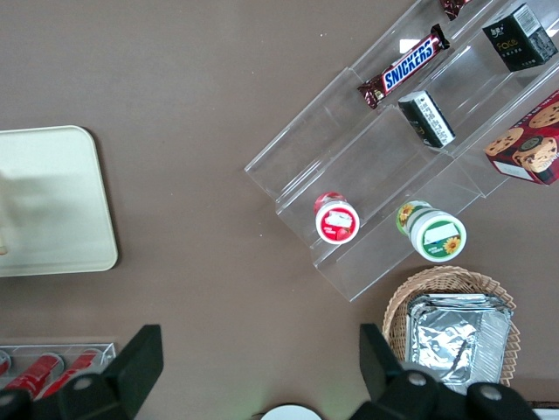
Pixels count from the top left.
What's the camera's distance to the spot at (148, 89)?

0.554 m

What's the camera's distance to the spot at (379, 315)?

0.646 m

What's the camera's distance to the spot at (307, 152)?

0.567 m

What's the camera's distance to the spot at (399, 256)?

0.509 m

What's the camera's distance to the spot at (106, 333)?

0.665 m

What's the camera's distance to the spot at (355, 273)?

0.543 m

